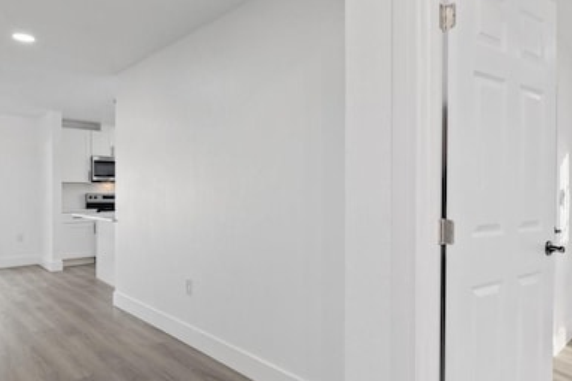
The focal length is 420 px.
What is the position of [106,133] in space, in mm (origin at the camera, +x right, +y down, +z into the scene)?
(-3288, -1041, 7957)

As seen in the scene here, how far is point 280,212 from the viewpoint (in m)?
2.63

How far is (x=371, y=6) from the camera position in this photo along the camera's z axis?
5.36 ft

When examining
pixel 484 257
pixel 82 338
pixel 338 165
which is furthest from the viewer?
pixel 82 338

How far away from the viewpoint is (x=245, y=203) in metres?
2.91

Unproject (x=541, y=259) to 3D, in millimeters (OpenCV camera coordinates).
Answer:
(1190, 320, 1867)

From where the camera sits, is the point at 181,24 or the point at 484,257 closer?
the point at 484,257

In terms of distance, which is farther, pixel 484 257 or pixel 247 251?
pixel 247 251

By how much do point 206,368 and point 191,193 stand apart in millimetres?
1358

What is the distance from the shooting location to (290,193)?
2.56 m

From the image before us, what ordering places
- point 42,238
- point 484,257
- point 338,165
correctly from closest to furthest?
point 484,257, point 338,165, point 42,238

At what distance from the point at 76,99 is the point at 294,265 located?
193 inches

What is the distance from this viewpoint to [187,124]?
3.57 metres

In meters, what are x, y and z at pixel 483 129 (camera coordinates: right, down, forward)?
(0.78, -0.24, 1.60)

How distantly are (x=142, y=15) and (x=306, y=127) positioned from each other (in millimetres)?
1695

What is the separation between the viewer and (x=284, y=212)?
2598mm

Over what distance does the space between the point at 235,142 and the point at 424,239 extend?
1.85 m

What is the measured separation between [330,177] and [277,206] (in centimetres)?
49

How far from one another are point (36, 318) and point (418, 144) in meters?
4.30

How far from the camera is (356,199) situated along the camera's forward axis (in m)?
1.69

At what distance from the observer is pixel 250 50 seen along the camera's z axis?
2.89 meters

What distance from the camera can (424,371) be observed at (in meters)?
1.45

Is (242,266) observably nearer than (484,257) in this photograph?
No
